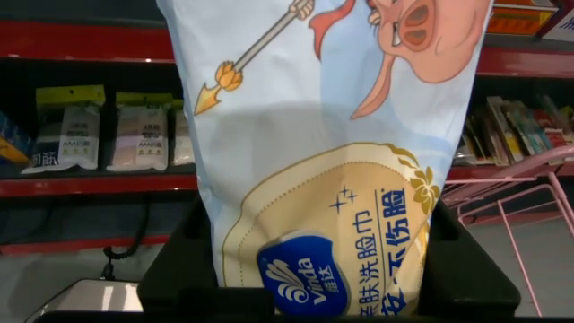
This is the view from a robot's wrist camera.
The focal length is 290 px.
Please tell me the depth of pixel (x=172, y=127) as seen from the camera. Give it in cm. 74 centimetres.
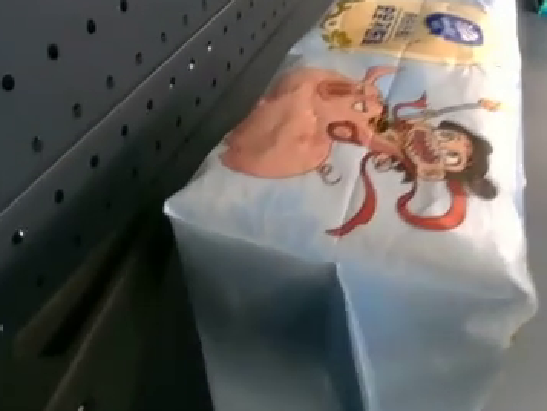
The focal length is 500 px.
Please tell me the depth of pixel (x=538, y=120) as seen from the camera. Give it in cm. 31 centimetres.
